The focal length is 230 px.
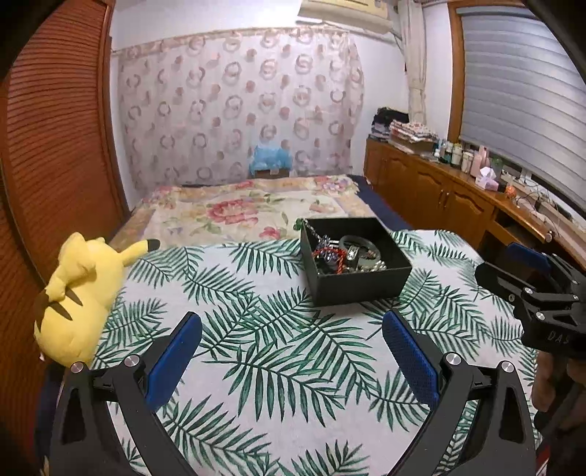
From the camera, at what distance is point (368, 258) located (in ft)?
1.153

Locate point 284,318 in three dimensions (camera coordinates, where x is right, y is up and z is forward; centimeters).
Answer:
(-1.0, -8.3, 26.7)

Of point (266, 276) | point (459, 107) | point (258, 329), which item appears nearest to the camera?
point (258, 329)

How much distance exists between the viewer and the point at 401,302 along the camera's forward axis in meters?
0.284

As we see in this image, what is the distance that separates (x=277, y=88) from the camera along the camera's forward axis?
1614 mm

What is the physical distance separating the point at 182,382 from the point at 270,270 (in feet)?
0.661

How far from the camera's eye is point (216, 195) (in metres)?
1.260

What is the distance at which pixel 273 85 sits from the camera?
159.0 centimetres

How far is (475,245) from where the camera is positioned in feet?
3.312

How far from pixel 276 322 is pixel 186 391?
135 millimetres

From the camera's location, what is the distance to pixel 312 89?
5.409 ft

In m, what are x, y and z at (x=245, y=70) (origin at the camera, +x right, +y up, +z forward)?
(-0.409, 1.533, 1.449)

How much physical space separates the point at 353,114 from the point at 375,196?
1108 millimetres

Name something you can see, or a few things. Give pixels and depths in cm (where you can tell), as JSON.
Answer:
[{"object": "floral cover", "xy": [248, 208], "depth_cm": 113.7}, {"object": "yellow plush toy", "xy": [79, 293]}, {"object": "wooden cabinet", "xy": [440, 197], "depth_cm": 125.5}, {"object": "palm-leaf cloth", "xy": [264, 329], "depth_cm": 25.3}, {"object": "red bead strand", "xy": [341, 256]}, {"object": "black open box", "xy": [360, 284], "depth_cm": 26.3}]

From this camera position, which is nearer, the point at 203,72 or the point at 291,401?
the point at 291,401

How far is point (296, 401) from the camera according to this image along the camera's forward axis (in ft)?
0.604

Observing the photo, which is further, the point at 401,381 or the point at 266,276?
the point at 266,276

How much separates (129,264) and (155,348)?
66.8cm
